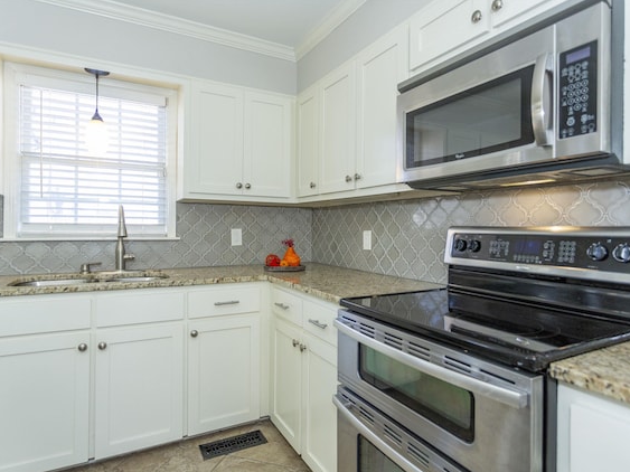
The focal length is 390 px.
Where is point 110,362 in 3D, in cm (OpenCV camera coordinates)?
(-100, 62, 189)

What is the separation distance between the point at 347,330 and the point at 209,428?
4.07ft

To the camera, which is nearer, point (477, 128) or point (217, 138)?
point (477, 128)

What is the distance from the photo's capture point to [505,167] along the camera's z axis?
1.18 metres

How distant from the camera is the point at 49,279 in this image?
2.13 m

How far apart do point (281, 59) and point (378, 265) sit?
1586 millimetres

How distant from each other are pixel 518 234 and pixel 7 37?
8.55 feet

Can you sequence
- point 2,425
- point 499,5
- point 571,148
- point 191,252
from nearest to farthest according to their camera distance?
point 571,148 < point 499,5 < point 2,425 < point 191,252

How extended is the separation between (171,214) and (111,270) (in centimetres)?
50

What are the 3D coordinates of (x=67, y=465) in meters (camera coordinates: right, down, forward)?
(-1.15, 1.07, 1.82)

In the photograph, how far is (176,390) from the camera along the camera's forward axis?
2.04 metres

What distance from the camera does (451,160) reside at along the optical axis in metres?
1.37

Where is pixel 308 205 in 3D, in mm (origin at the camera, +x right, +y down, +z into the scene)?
(-48, -223, 2793)

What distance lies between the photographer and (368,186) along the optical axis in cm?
188

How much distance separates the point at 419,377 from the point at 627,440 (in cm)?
52

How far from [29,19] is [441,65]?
2.13 metres

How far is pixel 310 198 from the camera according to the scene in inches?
97.1

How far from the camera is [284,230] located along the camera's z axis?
291 centimetres

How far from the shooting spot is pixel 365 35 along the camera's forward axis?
2.02 metres

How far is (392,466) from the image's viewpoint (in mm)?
1205

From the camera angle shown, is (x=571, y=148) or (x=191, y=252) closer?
(x=571, y=148)

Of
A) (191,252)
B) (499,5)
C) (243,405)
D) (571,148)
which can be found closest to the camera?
(571,148)

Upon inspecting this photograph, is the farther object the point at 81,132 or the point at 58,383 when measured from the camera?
the point at 81,132
